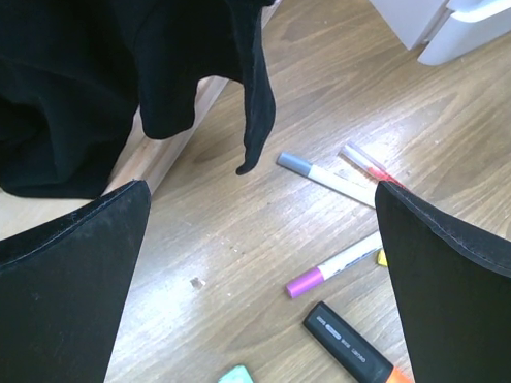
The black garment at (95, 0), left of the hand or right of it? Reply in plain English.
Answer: I'd say left.
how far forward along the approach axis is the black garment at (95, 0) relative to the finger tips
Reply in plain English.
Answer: 97 mm from the fingertips.
